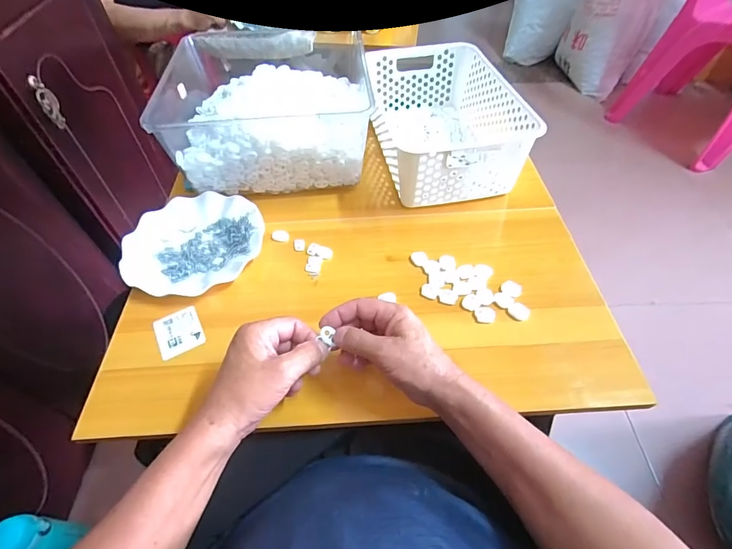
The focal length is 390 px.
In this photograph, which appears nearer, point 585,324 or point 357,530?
point 357,530

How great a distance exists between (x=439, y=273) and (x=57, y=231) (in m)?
0.747

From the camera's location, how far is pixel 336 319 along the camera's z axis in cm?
39.1

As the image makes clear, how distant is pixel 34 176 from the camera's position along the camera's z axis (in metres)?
0.700

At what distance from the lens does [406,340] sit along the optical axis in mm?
353

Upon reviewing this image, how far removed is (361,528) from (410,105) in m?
0.698

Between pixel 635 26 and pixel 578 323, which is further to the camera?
pixel 635 26

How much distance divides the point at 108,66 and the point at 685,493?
4.851 ft

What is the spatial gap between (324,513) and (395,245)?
1.128 feet

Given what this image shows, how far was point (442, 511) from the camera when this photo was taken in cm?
31.9

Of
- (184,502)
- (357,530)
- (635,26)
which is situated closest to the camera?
(357,530)

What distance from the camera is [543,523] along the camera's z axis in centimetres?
30.6

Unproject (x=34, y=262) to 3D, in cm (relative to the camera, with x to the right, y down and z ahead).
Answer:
(-60.3, -2.3, 70.8)

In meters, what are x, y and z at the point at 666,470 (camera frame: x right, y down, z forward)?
(0.600, 0.392, 0.778)

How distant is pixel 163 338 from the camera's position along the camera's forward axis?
0.460 m

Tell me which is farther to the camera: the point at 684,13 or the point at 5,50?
the point at 684,13

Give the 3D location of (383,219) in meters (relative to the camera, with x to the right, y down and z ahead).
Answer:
(0.026, -0.081, 0.578)

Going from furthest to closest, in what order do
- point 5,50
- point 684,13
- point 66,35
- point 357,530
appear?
point 684,13 > point 66,35 > point 5,50 > point 357,530

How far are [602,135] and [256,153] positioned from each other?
1.719 m

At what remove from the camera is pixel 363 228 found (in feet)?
1.858

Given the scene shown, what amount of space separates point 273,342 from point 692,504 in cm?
88.3

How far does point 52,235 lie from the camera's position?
2.463 feet

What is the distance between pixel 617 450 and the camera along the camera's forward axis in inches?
33.26
